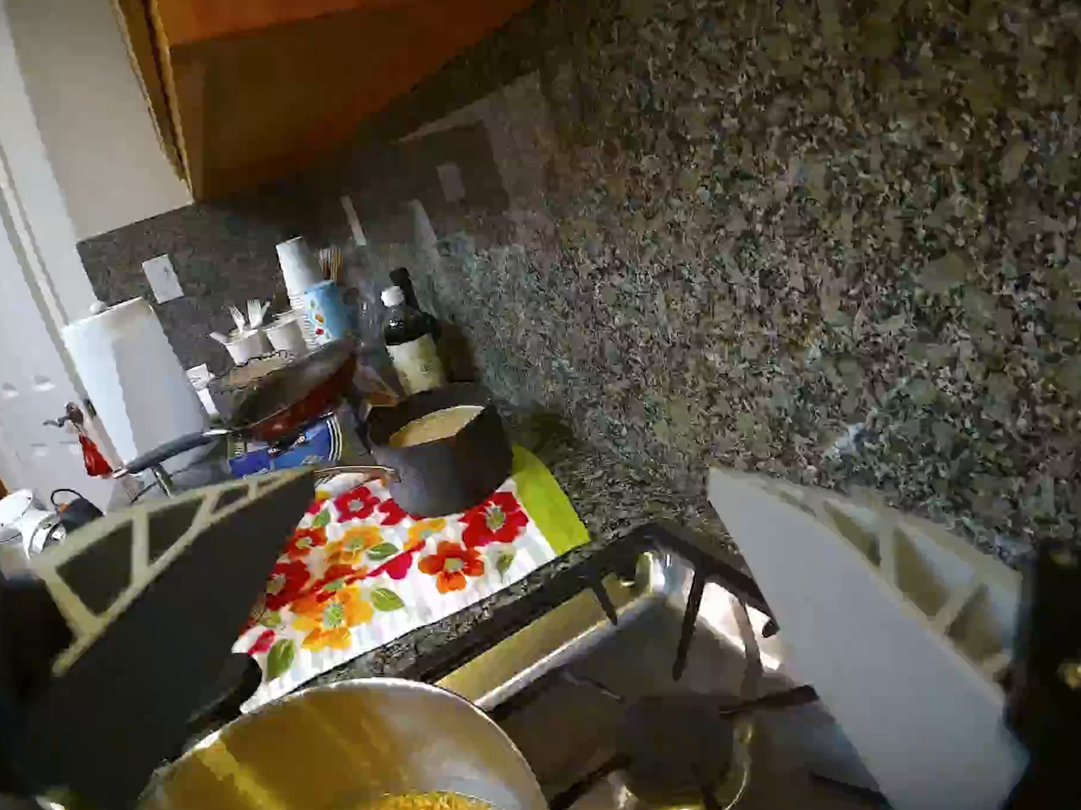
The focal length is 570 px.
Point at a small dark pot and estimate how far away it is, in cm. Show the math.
Location: (450, 472)
Opposite edges: (394, 467), (504, 429)
Span in pixels = sqrt((504 - 394)^2 + (467 - 429)^2) = 116 px
Real span: about 12.8 cm
Depth = focal length * real span / span in pixels = 570 * 12.8 / 116 = 62.9 cm
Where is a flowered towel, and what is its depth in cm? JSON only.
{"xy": [366, 573], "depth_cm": 54.1}
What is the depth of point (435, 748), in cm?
26.6
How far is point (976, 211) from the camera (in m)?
0.237
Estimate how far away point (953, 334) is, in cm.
26.8
